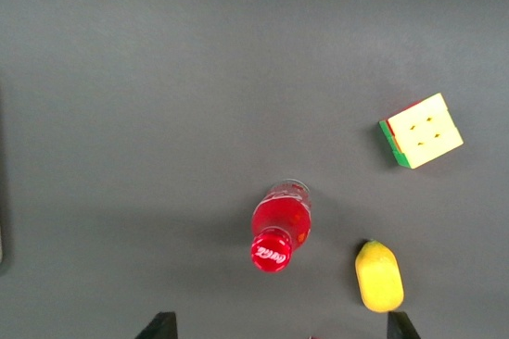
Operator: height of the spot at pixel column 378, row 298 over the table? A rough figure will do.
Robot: 2 inches
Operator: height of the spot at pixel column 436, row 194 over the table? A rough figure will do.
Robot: 0 inches
